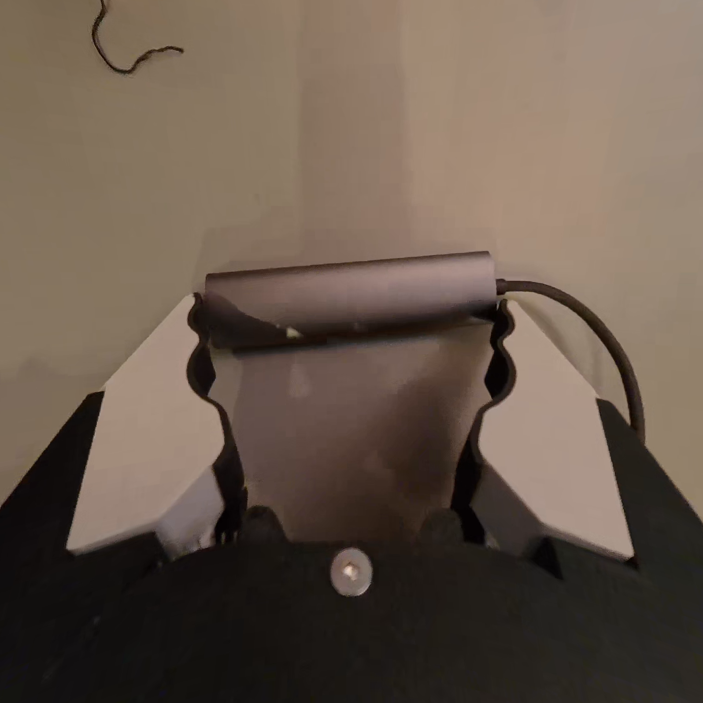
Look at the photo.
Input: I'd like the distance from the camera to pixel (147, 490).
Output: 65 mm
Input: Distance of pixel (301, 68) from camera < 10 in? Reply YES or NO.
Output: YES
